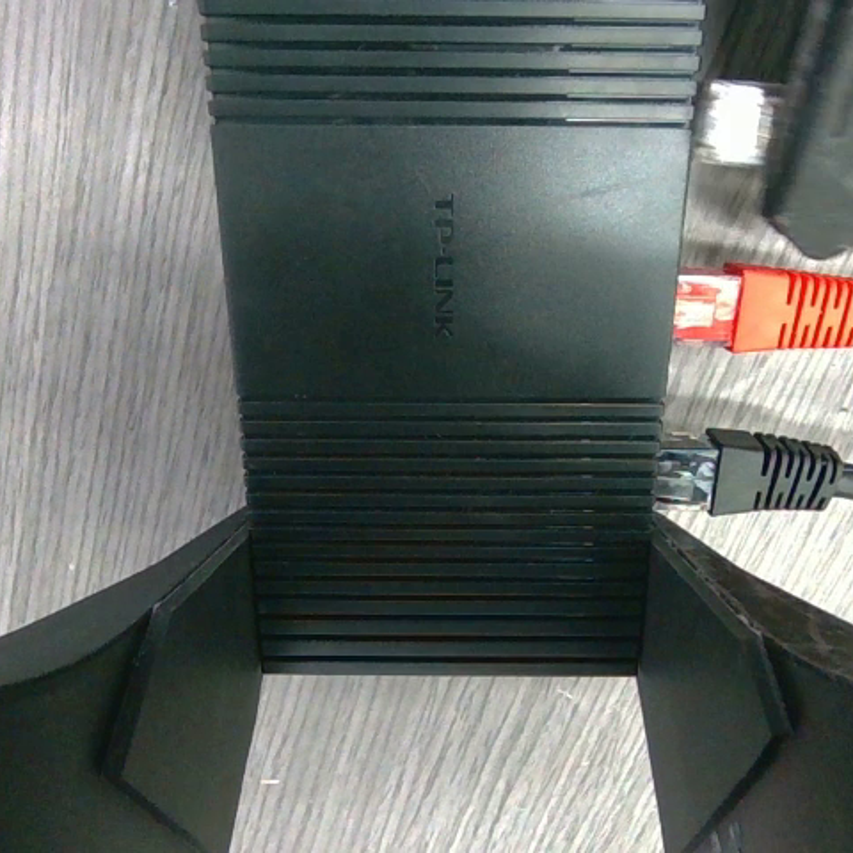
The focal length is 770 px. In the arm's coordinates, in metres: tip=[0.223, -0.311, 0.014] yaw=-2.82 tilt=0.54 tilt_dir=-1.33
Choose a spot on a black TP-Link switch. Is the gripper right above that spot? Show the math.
Black TP-Link switch: pixel (443, 318)
Where the gripper would land: (443, 522)
Error right in the picture: about -0.001 m
Error up in the picture: about 0.045 m
Picture right, in the arm's axes = (cos(yaw), sin(yaw)) = (cos(-2.82), sin(-2.82)) = (-0.949, -0.316)
Picture up, in the arm's axes = (-sin(yaw), cos(yaw)) = (0.316, -0.949)
Move = error right * picture right + error up * picture up = -0.001 * (-0.949, -0.316) + 0.045 * (0.316, -0.949) = (0.015, -0.042) m
Goal = tip + move = (0.223, -0.311) + (0.015, -0.042) = (0.238, -0.353) m
Distance to move = sqrt(0.015^2 + (-0.042)^2) = 0.045 m
Lined up (within 0.02 m)? 0.045 >= 0.02, so no
